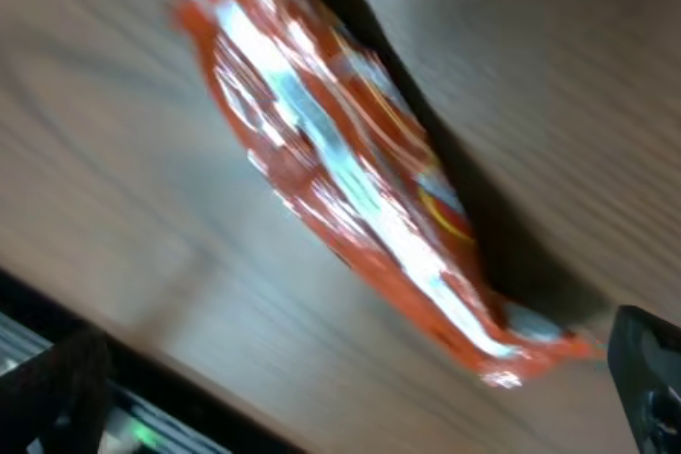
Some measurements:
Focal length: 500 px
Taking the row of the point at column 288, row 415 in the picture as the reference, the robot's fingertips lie above it.
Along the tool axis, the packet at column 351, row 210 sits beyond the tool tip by 0.059 metres.
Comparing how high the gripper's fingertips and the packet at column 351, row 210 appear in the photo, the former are lower.
